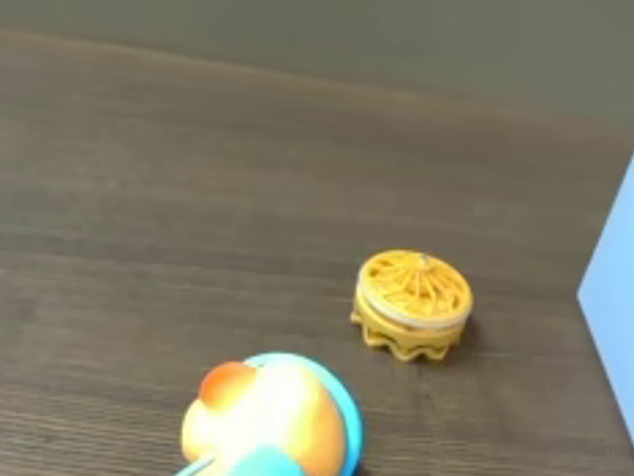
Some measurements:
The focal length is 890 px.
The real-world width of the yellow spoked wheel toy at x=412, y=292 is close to 47mm.
